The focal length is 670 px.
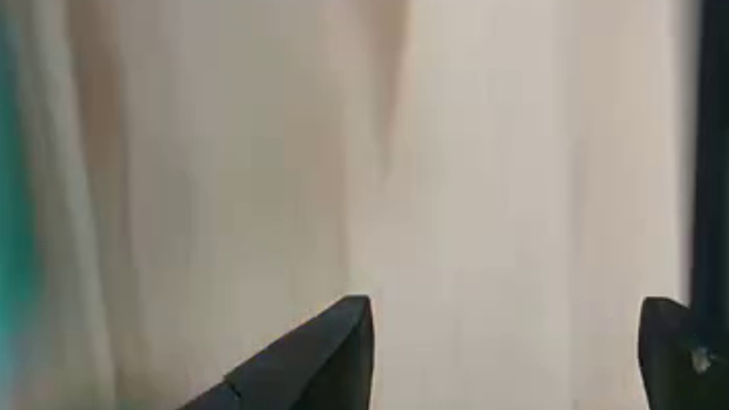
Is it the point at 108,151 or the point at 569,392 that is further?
the point at 569,392

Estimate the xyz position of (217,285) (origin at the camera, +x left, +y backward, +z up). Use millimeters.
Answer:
(53, -254, -30)

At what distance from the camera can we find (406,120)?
25.1 cm

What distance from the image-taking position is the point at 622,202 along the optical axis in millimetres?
261

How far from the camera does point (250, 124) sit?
247 mm

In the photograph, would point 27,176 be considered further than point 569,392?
No

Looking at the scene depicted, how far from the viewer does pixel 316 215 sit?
25.3cm

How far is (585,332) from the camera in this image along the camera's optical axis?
0.267 m

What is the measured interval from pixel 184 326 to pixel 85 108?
0.276 feet

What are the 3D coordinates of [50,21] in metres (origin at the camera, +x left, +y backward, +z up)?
(0.104, -0.238, 0.061)

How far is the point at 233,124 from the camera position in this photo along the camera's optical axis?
0.810ft

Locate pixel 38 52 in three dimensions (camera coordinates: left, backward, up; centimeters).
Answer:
(10.8, -24.0, 5.1)

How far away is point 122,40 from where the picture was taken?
241 mm

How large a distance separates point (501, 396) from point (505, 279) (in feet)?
0.163

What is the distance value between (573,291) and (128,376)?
17.3 centimetres

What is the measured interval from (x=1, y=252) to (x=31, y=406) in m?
0.056

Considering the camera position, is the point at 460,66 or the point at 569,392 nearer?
the point at 460,66

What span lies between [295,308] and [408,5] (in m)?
0.120

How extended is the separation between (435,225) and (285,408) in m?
0.192

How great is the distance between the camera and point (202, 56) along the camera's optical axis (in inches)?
9.57

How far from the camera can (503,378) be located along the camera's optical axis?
267mm
